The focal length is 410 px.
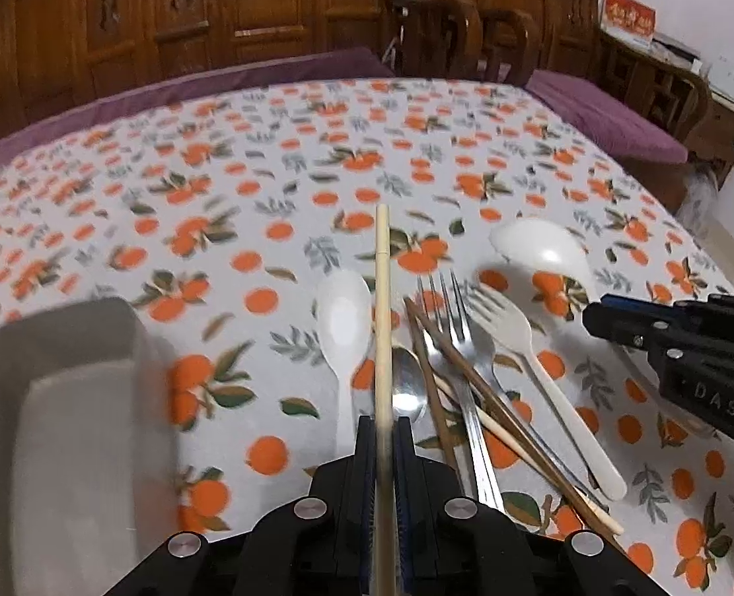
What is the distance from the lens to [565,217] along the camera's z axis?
341 millimetres

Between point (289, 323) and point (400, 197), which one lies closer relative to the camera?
point (289, 323)

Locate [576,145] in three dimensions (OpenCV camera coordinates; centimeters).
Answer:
(27.4, -20.8, 46.2)

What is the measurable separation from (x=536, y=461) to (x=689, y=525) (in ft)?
0.380

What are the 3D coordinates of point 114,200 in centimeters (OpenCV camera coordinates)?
(-24.5, -9.9, 33.2)

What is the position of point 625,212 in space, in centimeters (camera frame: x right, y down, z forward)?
(27.3, -9.7, 36.3)

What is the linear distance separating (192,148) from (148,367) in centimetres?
30.7

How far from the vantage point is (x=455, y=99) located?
521mm

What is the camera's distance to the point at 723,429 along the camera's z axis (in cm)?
9.2

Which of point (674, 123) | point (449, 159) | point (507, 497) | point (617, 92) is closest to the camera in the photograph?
point (507, 497)

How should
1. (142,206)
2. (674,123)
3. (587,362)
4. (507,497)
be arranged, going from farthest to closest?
(674,123)
(142,206)
(587,362)
(507,497)

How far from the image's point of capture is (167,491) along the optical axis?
0.155m

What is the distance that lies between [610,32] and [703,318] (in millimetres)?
1546

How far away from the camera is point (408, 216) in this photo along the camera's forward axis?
0.320 meters

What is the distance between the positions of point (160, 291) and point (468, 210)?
25.0 cm

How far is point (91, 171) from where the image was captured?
37.4 cm

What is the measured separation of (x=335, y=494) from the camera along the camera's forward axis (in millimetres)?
81

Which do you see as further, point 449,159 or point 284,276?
point 449,159

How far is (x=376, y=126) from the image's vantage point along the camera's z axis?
0.437 metres

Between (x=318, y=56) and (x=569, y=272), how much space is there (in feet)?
3.491

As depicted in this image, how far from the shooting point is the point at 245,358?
22.4 cm

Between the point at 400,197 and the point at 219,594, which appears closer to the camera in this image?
the point at 219,594

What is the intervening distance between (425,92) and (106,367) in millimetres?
532
